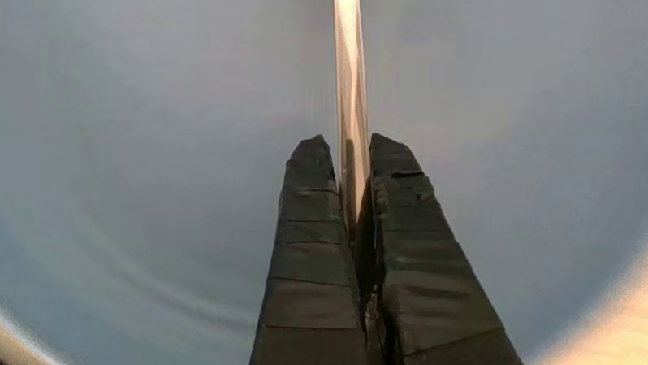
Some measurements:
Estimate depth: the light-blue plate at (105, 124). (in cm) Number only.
13.6
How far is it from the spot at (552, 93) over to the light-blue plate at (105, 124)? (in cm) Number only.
12.2
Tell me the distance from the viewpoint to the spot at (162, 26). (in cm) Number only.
13.5
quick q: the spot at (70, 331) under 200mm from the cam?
Yep
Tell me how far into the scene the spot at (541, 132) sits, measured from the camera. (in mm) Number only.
151
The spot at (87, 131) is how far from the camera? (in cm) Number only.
13.5
